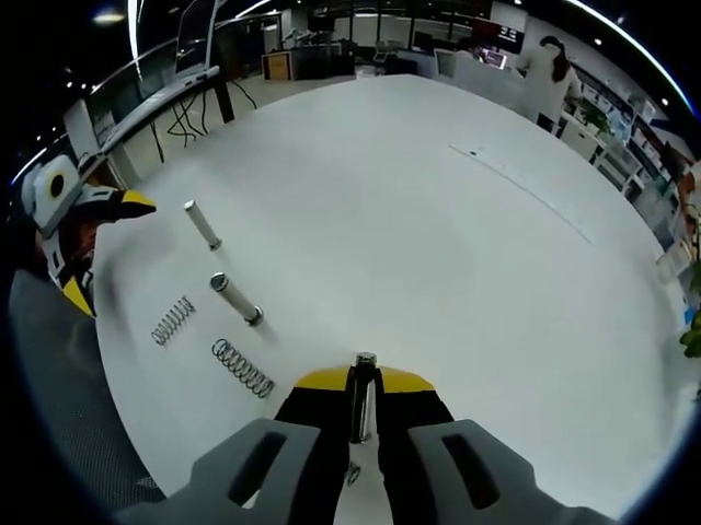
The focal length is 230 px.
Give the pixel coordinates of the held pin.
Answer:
(360, 406)

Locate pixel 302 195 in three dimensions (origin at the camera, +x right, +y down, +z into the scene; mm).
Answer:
(-63, -80, 245)

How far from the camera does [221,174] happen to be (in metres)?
0.278

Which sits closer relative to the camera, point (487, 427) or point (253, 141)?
point (487, 427)

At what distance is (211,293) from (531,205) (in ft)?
1.325

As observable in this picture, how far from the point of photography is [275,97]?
274.0 centimetres

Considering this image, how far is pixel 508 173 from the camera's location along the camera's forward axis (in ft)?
0.975

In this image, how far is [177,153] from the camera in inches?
13.66

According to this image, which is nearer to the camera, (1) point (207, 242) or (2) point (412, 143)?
(1) point (207, 242)

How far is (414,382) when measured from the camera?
0.089 m

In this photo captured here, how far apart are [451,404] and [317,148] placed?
34.7cm

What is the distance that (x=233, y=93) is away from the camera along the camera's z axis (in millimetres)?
3089

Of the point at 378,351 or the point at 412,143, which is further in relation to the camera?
the point at 412,143

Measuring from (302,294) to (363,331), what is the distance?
5.6 centimetres

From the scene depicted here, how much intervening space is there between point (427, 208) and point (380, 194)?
0.054 meters

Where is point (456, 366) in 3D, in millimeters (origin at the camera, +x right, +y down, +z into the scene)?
(71, 74, 149)

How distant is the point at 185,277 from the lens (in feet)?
0.607

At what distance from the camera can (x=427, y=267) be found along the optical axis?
0.643ft
